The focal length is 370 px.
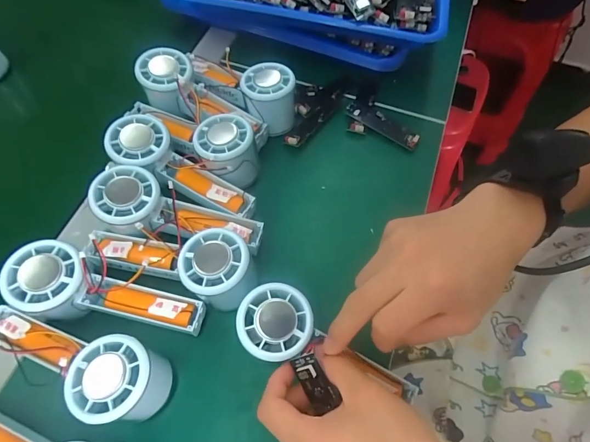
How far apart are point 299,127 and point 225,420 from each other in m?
0.309

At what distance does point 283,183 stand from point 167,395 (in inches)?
8.84

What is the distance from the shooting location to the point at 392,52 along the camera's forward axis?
0.458 metres

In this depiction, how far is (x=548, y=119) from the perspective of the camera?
1528mm

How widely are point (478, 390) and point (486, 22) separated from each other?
979 mm

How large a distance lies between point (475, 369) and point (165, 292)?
30.8 cm

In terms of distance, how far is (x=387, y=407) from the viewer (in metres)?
0.235

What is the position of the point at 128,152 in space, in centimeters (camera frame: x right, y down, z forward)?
(-15.5, -6.3, 35.2)

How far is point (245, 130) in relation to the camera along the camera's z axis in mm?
363

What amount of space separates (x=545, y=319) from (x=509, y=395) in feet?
0.238

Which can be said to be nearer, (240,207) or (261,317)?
(261,317)

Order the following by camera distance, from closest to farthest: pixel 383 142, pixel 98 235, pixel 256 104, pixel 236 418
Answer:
pixel 236 418, pixel 98 235, pixel 256 104, pixel 383 142

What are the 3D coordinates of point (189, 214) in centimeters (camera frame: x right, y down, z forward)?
(-9.8, -0.6, 35.2)

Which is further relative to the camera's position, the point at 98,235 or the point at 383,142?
the point at 383,142

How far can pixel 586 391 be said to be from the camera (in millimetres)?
253

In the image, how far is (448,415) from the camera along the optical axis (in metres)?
0.367

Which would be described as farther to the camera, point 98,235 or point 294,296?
point 98,235

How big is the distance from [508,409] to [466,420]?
0.065 meters

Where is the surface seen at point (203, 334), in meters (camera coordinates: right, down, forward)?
(-0.080, 0.100, 0.328)

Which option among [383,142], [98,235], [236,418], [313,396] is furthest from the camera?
[383,142]

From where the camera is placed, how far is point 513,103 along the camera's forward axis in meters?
1.082

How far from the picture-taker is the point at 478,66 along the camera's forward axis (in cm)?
83.5

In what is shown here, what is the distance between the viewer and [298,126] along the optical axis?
439 mm
